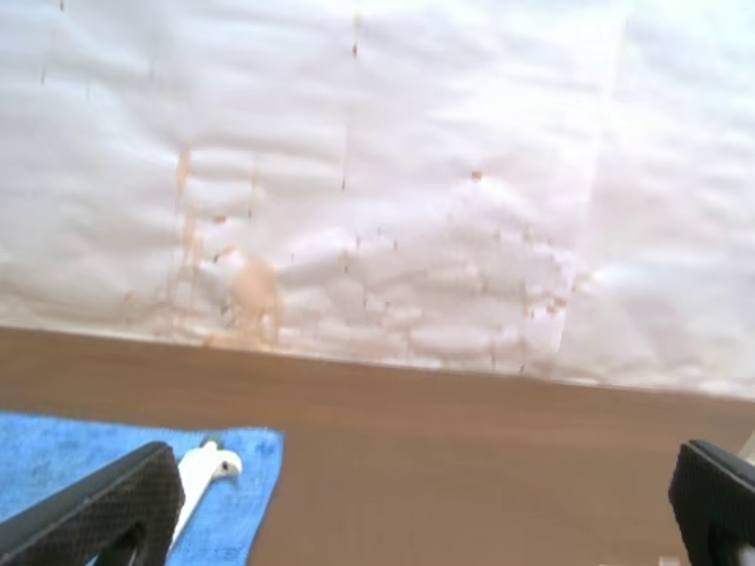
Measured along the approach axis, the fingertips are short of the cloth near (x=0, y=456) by 19.8 centimetres.
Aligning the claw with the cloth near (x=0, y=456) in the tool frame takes 33.4 centimetres left and 22.0 centimetres down.
